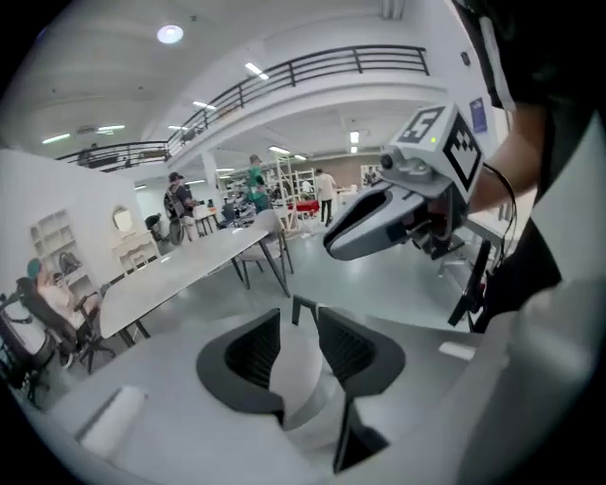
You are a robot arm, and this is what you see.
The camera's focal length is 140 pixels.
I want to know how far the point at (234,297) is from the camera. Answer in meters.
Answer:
1.48 metres.
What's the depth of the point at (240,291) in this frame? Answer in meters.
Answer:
1.57 metres.
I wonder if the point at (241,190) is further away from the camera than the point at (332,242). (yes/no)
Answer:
Yes.
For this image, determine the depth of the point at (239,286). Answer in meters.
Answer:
1.66 metres.
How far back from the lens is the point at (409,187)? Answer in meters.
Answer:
0.10 metres.
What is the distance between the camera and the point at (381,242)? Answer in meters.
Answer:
0.11 metres.
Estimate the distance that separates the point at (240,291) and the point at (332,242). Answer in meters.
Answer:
1.71 metres.
